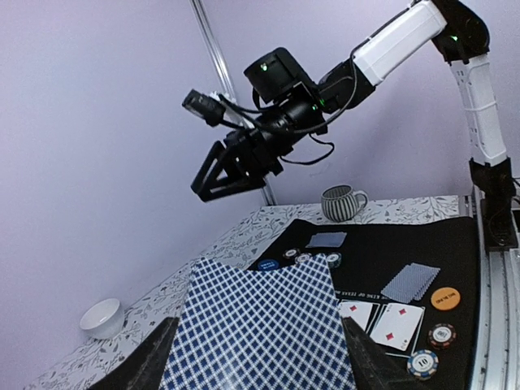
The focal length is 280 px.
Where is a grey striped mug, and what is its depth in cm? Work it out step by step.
Position in the image: (342, 202)
Endpoints: (322, 210), (366, 193)
Span in pixels = √((366 − 322)² + (210 − 193)²) = 47 px
True span ≈ 12.7 cm
Distance = focal length × true span / span in pixels = 280 × 12.7 / 47 = 75.7 cm
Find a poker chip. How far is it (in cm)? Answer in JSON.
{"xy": [423, 361], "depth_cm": 25.5}
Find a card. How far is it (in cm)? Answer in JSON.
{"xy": [394, 331], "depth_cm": 33.4}
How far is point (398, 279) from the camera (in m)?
0.43
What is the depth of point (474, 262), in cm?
36.9
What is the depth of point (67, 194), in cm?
56.3
